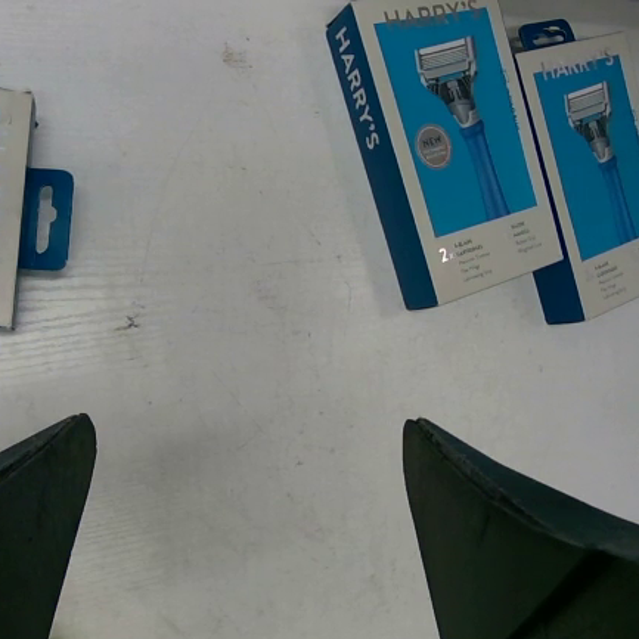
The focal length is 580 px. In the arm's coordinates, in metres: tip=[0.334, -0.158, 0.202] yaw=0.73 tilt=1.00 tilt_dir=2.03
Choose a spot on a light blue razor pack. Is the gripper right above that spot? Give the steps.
Light blue razor pack: pixel (436, 104)
Where the gripper would land: (135, 407)
Offset right in the image ≈ 0.172 m
Offset up in the image ≈ 0.189 m
Image right, in the arm's axes = (cos(yaw), sin(yaw)) = (cos(0.73), sin(0.73)) = (0.745, 0.667)
Image up, in the arm's axes = (-sin(yaw), cos(yaw)) = (-0.667, 0.745)
Move = offset right * image right + offset up * image up = 0.172 * (0.745, 0.667) + 0.189 * (-0.667, 0.745) = (0.002, 0.256) m
New position = tip + move = (0.334, -0.158) + (0.002, 0.256) = (0.336, 0.098) m
Distance to move = sqrt(0.002^2 + 0.256^2) = 0.256 m
Lined up (within 0.02 m)? 0.256 >= 0.02, so no
